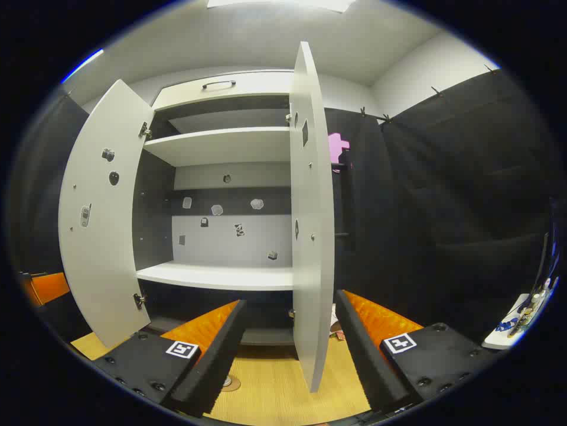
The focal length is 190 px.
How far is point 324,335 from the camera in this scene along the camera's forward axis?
0.200 m

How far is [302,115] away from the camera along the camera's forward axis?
30.4 cm

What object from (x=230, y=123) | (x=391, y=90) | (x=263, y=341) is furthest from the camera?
(x=391, y=90)

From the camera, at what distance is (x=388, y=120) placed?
3.689 ft

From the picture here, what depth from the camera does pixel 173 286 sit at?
68.1 cm

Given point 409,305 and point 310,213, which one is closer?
point 310,213

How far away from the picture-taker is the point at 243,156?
76.0cm

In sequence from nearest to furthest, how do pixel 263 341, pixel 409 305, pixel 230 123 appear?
1. pixel 263 341
2. pixel 230 123
3. pixel 409 305

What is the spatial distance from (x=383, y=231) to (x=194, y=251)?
1049mm

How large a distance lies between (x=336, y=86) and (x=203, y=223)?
7.394ft

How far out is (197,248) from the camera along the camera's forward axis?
29.76 inches

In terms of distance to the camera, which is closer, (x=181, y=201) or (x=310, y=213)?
(x=310, y=213)

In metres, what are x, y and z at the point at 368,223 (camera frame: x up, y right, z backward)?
(-0.072, 0.506, -1.043)

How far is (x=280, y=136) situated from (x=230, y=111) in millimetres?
261

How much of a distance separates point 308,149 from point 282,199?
1.858 feet

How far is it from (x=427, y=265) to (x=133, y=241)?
1.371 m

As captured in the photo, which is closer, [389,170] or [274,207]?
[274,207]

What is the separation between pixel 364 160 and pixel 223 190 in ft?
2.940

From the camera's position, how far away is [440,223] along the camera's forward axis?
76.3 cm

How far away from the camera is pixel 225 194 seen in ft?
2.641

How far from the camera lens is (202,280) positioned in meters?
0.461

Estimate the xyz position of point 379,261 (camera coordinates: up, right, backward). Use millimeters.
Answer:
(-335, 587, -1009)

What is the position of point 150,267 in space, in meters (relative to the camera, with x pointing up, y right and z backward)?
(-0.219, -0.477, -0.528)
